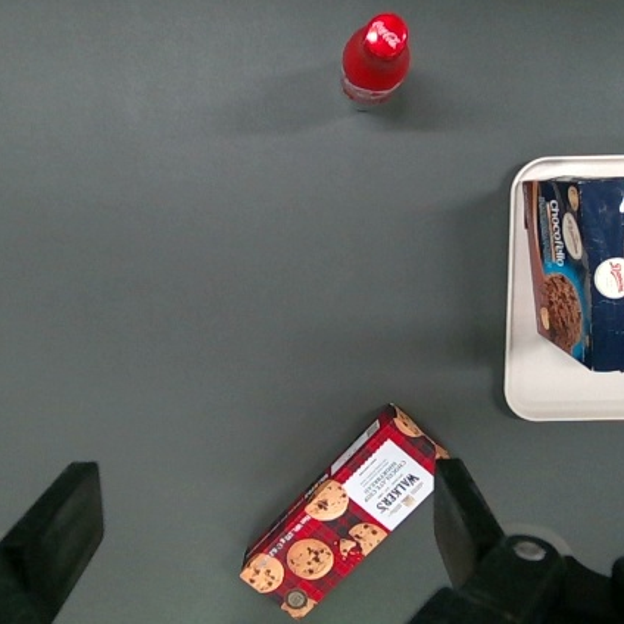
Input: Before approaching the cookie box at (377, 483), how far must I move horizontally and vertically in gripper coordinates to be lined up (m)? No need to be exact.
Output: 0.09 metres to the right, 0.22 metres down
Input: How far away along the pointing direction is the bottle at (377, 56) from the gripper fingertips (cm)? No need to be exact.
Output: about 26 centimetres
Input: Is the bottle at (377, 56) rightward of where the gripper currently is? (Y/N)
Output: Y
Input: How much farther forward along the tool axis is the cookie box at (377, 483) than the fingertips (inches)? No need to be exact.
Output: about 15 inches
